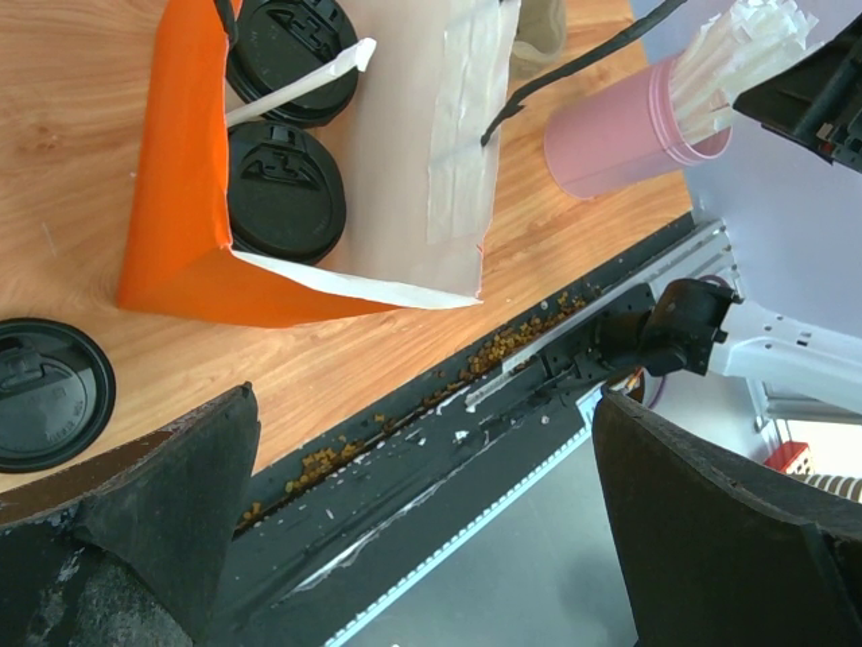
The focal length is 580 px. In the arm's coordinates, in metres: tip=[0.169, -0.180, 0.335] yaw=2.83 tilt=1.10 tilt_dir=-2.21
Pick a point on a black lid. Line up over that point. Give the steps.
Black lid: pixel (22, 390)
Going straight down, the gripper lands at: (185, 393)
Gap right in the image ≈ -0.099 m
Gap up in the image ≈ 0.000 m
Image right, in the arm's axes = (cos(yaw), sin(yaw)) = (cos(2.83), sin(2.83)) = (-0.952, 0.307)
Image up, in the arm's axes = (-sin(yaw), cos(yaw)) = (-0.307, -0.952)
Move = gap right × image right + gap up × image up = -0.099 × (-0.952, 0.307) + 0.000 × (-0.307, -0.952) = (0.094, -0.030) m
Goal = tip + move = (0.169, -0.180) + (0.094, -0.030) = (0.263, -0.210) m
Distance to move = √(0.094² + (-0.030)²) = 0.099 m
Lined up to begin with (within 0.02 m)? 0.099 ≥ 0.02, so no
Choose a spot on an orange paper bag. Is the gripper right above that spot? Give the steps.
Orange paper bag: pixel (402, 138)
Going straight down, the gripper lands at: (185, 393)
Gap right in the image ≈ 0.069 m
Gap up in the image ≈ 0.139 m
Image right, in the arm's axes = (cos(yaw), sin(yaw)) = (cos(2.83), sin(2.83)) = (-0.952, 0.307)
Image up, in the arm's axes = (-sin(yaw), cos(yaw)) = (-0.307, -0.952)
Move = gap right × image right + gap up × image up = 0.069 × (-0.952, 0.307) + 0.139 × (-0.307, -0.952) = (-0.108, -0.111) m
Goal = tip + move = (0.169, -0.180) + (-0.108, -0.111) = (0.061, -0.291) m
Distance to move = √((-0.108)² + (-0.111)²) = 0.155 m
Lined up (within 0.02 m)? 0.155 ≥ 0.02, so no
